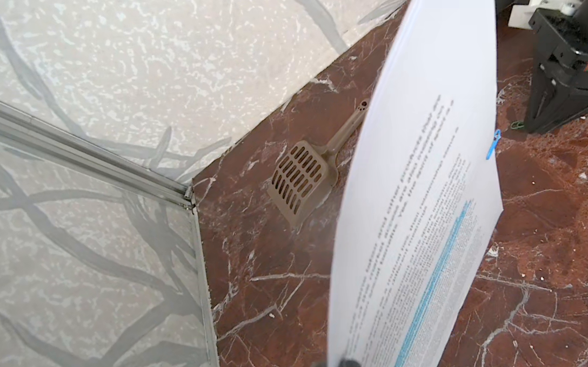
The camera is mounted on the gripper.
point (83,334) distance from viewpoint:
475 mm.
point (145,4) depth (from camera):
472 mm.
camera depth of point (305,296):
461 mm.
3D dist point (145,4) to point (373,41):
311 mm.
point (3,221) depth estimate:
474 mm.
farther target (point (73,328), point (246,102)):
Point (246,102).
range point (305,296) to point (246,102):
319 mm.
